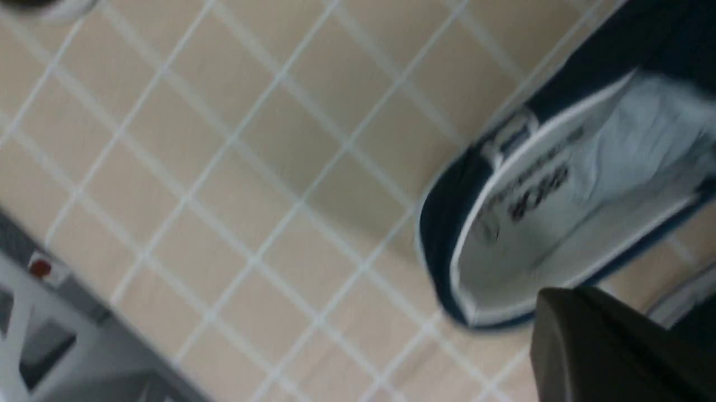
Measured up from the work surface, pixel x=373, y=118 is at 0.0 cm.
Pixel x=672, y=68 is 5.7 cm above the work surface.
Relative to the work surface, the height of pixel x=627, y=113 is 3.8 cm.
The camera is 27.4 cm above the work surface.
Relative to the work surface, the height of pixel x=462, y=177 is 6.5 cm.
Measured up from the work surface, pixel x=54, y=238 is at 0.0 cm.
